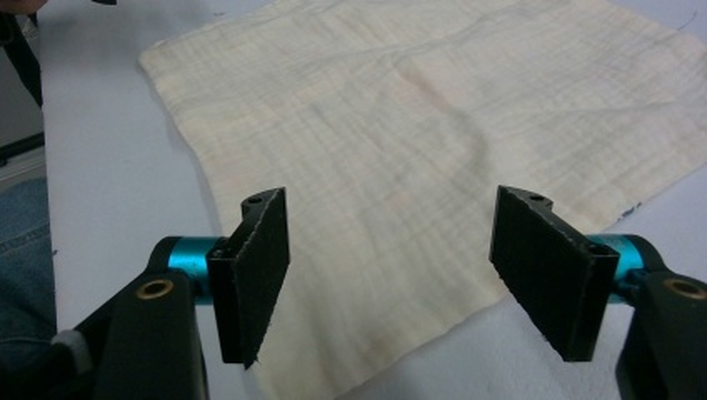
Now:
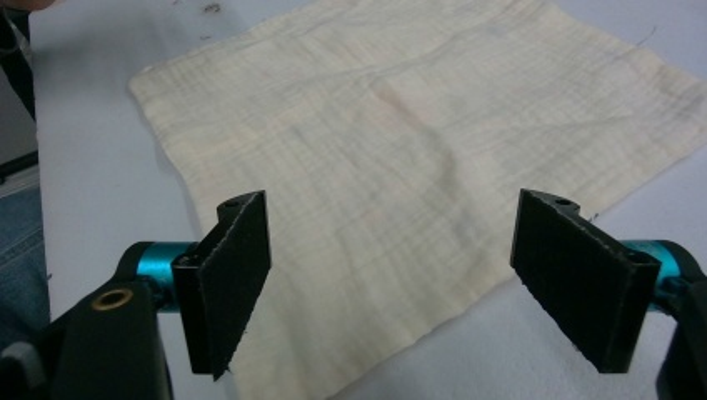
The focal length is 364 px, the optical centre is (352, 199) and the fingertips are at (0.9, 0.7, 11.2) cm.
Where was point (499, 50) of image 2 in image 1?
[530, 33]
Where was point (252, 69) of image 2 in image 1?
[269, 45]
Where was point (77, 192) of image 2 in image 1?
[84, 168]
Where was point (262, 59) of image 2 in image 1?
[279, 35]
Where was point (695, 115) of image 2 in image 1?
out of view
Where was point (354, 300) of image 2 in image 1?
[379, 286]
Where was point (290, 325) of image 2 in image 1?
[312, 310]
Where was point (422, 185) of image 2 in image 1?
[451, 168]
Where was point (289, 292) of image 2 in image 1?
[310, 275]
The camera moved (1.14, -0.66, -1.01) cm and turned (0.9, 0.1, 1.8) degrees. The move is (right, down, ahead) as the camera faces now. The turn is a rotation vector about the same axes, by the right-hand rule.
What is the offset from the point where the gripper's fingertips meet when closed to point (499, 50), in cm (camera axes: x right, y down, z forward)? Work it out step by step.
In image 1: (530, 33)
Lens distortion: small
Without the rotation = (530, 33) rotated by (-0.9, -0.1, -1.8) degrees = (523, 35)
Parallax in x = 523 - 499 = 24 px
Pixels from centre = 523 - 352 = 171 px
Depth = (focal length × move right - pixels from centre × move ahead) / parallax = (364 × 1.14 - 171 × (-1.01)) / 24 = (414.96 - (-172.71)) / 24 = 587.67 / 24 = 24.5 cm
Right of the camera = (x - centre x) × depth / focal length = (499 - 352) × 24.5 / 364 = 9.9 cm
Down from the camera = (y - centre y) × depth / focal length = (50 - 199) × 24.5 / 364 = -10.0 cm
Offset = (right, down, depth) - fingertips = (9.9, -10.0, 24.5) - (0.9, 0.7, 11.2) = (9.0, -10.7, 13.3) cm
Between the fingers? no
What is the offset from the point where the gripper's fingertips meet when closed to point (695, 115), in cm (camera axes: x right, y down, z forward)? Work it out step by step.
In image 1: out of view, so can't triangulate
Depth ≈ 19.1 cm
Right of the camera ≈ 18.2 cm
Down from the camera ≈ -4.4 cm
Offset = (right, down, depth) - fingertips = (18.2, -4.4, 19.1) - (0.9, 0.7, 11.2) = (17.3, -5.1, 7.9) cm
Between the fingers? no
